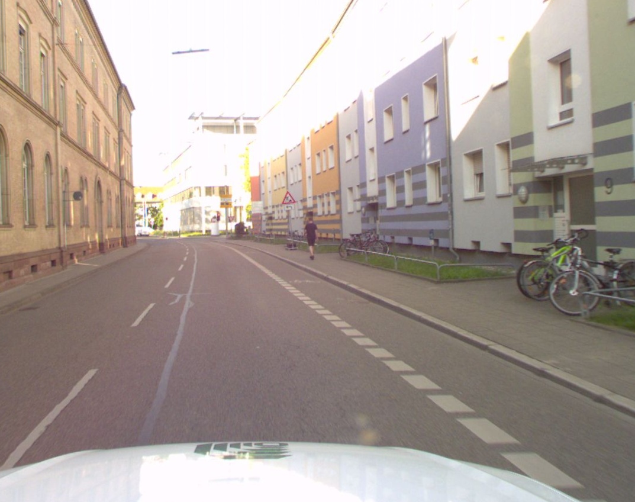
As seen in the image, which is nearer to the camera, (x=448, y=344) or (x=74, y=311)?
(x=448, y=344)

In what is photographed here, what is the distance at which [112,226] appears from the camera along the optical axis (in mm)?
40671

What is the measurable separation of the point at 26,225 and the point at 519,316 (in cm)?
1456

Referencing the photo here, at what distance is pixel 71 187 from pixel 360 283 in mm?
17832

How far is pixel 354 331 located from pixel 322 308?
2488 millimetres

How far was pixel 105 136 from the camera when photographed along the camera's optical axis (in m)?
38.4

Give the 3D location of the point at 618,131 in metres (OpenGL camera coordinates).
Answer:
(5.31, 2.16, -11.22)

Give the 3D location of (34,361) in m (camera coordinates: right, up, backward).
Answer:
(-3.59, -1.37, -6.84)

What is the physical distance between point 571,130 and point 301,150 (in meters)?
31.9

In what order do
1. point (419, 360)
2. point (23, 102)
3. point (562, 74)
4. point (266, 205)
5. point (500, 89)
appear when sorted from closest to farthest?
point (419, 360) < point (562, 74) < point (500, 89) < point (23, 102) < point (266, 205)

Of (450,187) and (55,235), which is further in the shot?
(55,235)

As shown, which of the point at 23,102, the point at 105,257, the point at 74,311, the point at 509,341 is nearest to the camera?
the point at 509,341

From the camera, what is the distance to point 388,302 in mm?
11741

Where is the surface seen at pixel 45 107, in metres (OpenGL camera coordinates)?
(-10.69, 5.52, -20.86)

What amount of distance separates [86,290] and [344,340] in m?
9.96

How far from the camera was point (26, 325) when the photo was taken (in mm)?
9940

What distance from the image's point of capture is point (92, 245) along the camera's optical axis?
31.2 m

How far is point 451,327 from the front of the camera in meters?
8.84

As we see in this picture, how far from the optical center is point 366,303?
11975 mm

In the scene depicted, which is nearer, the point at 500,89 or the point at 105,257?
the point at 500,89

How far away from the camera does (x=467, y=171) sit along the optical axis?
57.5 feet

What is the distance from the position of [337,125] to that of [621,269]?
25.2 meters

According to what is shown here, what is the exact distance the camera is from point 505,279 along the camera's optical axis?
547 inches
